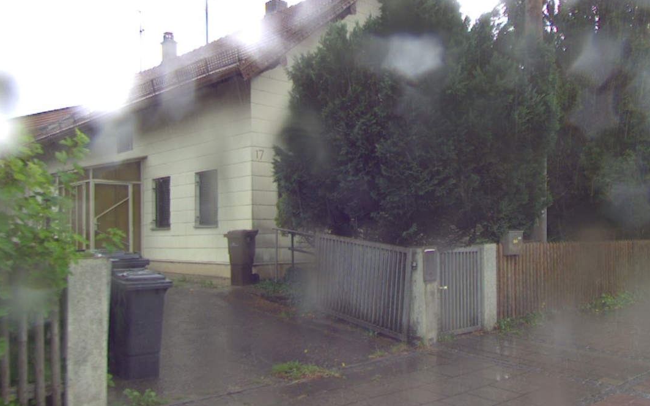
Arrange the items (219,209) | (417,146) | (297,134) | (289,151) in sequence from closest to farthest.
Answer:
(417,146), (297,134), (289,151), (219,209)

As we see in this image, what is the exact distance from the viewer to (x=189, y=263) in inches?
508

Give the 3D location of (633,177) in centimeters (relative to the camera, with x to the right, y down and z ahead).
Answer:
(610, -49, 1225)

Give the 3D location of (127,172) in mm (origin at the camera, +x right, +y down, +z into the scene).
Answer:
(-4695, -687, 14259)

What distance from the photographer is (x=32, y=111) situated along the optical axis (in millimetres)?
25449

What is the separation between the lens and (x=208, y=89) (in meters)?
12.5

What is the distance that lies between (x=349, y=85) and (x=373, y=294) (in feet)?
8.40

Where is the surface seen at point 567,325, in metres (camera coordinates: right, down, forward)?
(3.50, 1.71, 8.86)

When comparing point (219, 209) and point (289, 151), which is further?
point (219, 209)

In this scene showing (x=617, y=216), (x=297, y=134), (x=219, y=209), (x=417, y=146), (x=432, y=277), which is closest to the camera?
(x=432, y=277)

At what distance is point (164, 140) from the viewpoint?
13.8 meters

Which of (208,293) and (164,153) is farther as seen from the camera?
(164,153)

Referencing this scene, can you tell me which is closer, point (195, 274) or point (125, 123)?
point (195, 274)

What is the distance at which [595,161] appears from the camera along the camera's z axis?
41.9ft

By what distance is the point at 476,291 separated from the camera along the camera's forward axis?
762 centimetres

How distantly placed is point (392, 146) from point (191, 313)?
3.41m

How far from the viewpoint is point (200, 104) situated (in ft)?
41.7

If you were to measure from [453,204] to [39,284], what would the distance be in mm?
5373

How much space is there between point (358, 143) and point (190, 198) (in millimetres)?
6052

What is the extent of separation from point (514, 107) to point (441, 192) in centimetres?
139

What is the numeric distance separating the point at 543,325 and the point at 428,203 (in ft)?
7.39

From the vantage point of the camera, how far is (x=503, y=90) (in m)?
7.69

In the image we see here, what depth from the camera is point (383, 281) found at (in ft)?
23.8
